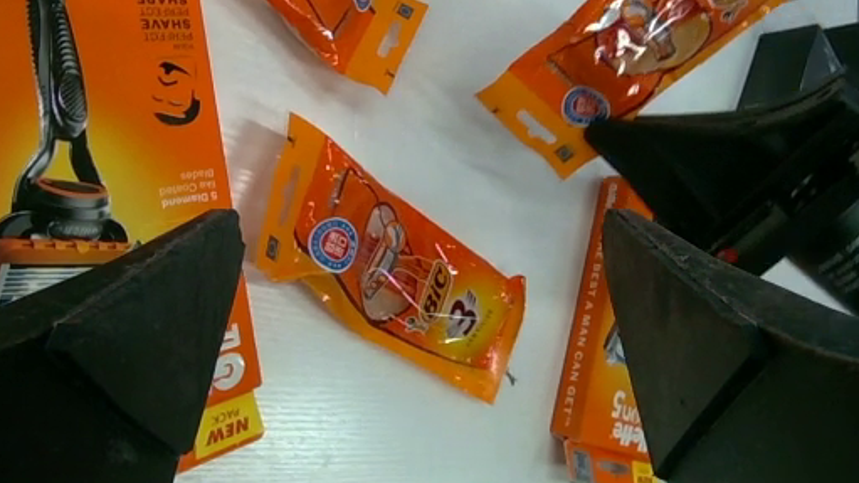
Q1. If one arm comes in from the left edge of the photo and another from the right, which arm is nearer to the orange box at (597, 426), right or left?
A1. right

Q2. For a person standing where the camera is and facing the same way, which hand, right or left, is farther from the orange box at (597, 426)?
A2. left

